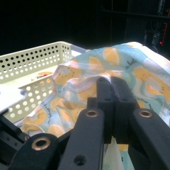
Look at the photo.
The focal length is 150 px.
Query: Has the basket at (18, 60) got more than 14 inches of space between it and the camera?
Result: Yes
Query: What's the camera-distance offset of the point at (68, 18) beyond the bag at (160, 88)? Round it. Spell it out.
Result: Forty-nine inches
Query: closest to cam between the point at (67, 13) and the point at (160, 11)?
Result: The point at (67, 13)
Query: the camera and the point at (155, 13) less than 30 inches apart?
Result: No
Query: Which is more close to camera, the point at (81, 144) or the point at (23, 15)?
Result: The point at (81, 144)
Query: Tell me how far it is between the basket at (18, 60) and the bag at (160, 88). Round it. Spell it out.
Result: Eighteen inches
